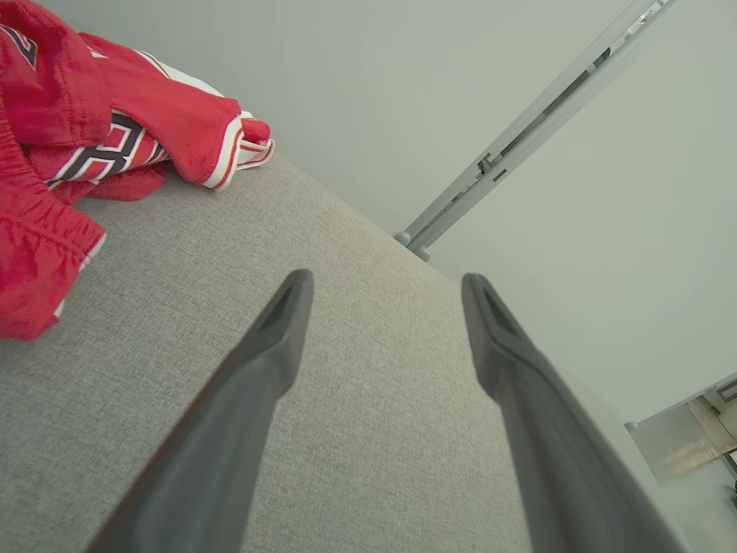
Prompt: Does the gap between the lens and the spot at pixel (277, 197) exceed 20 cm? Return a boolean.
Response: true

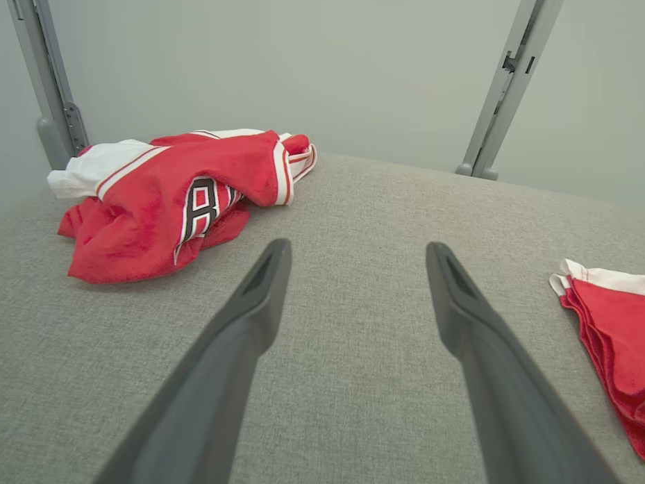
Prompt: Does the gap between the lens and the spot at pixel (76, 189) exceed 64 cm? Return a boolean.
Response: false

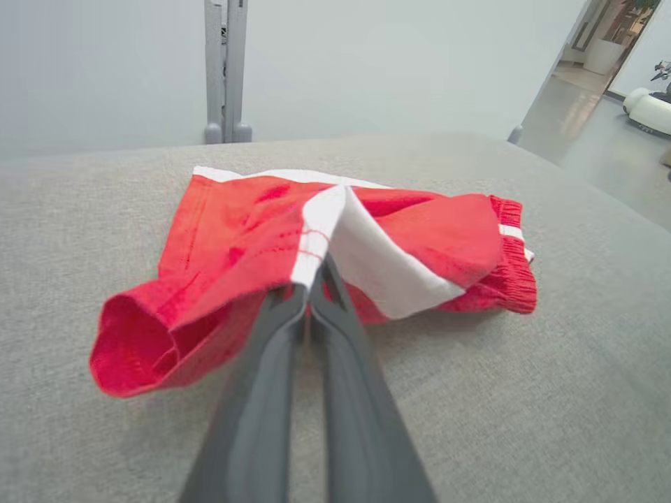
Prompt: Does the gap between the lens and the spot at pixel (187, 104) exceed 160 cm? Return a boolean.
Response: false

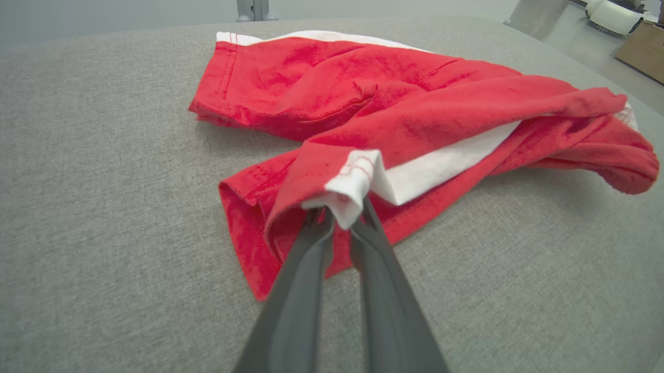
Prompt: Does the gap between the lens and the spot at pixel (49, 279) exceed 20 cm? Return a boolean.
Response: false

